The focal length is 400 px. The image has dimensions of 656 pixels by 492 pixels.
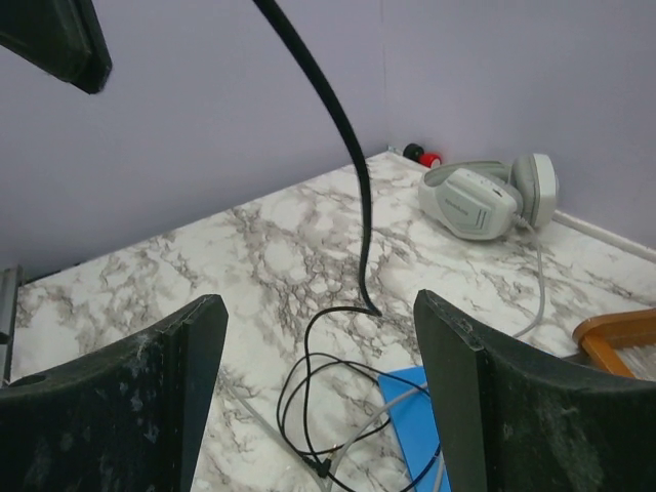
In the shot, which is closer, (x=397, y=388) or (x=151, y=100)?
(x=397, y=388)

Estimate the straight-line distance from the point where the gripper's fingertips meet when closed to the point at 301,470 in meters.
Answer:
0.247

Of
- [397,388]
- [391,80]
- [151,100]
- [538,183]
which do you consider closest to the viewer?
[397,388]

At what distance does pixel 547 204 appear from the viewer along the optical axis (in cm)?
51.0

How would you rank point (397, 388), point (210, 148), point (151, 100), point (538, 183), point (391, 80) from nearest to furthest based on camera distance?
point (397, 388) < point (538, 183) < point (151, 100) < point (210, 148) < point (391, 80)

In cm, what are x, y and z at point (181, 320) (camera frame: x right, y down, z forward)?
(-4.2, 2.0, 11.2)

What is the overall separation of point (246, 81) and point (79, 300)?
17.40 inches

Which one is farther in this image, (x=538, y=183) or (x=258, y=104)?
(x=258, y=104)

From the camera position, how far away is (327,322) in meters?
0.468

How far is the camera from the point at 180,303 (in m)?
0.525

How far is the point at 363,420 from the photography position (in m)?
0.362

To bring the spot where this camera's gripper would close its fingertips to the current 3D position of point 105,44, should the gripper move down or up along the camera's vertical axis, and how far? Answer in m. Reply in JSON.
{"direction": "up", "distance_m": 0.094}

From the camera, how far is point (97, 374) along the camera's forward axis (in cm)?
7.4

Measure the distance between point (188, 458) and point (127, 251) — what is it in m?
0.613

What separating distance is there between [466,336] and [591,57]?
552 mm

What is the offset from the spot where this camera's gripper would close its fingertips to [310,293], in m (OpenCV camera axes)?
(-0.021, 0.037, 0.364)

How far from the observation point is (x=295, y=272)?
553mm

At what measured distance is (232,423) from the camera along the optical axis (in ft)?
1.228

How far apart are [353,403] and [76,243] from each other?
56.2 centimetres

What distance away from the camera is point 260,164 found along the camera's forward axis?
2.566ft

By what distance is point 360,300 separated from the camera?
1.612 feet

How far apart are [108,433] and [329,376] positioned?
34.8 cm

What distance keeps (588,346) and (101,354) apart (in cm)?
41.0

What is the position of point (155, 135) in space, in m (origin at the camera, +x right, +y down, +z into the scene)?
(-0.292, -0.187, 0.662)

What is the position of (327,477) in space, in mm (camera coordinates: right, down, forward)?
(-3, 185, 324)

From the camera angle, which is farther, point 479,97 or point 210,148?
point 210,148

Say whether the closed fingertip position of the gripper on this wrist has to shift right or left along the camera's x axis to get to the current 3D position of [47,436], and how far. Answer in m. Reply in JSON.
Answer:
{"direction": "left", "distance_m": 0.036}
